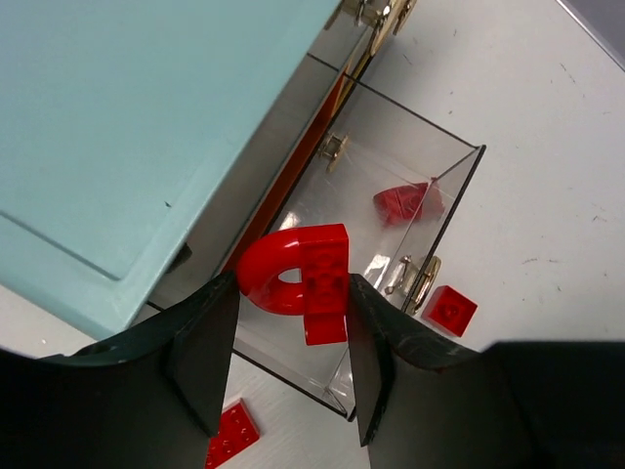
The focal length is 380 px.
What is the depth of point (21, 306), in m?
0.31
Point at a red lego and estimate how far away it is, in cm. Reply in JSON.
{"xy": [450, 310], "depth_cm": 32.5}
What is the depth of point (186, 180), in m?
0.10
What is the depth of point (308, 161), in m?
0.27
